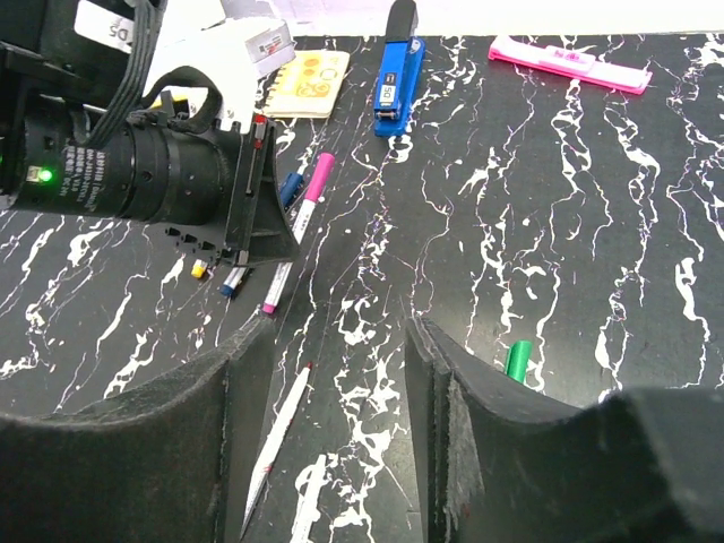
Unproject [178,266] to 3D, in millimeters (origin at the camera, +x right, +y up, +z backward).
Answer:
(-176, 9, -422)

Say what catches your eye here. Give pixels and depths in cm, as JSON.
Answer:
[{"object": "green cap", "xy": [517, 359], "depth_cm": 31.4}]

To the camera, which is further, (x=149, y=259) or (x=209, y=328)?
(x=149, y=259)

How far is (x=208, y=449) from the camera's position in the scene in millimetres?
79

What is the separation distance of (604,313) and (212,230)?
0.28m

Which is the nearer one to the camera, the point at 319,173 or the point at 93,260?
the point at 319,173

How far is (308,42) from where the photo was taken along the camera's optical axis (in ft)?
1.85

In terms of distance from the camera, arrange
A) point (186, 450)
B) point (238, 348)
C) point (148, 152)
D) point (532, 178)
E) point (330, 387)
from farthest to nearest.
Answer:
point (532, 178) > point (330, 387) > point (148, 152) > point (238, 348) > point (186, 450)

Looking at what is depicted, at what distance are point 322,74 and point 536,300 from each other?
1.148 ft

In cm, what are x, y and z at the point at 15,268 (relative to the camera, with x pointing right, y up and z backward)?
(-36.3, 0.7, -46.0)

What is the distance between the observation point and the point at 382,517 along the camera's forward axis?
0.950ft

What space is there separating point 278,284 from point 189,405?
302mm

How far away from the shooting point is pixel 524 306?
34.2 cm

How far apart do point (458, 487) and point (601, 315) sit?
0.30 meters

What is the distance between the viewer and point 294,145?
47.4 centimetres

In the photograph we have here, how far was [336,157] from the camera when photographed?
45.4 centimetres

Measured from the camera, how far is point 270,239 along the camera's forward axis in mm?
329

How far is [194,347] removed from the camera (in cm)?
37.6
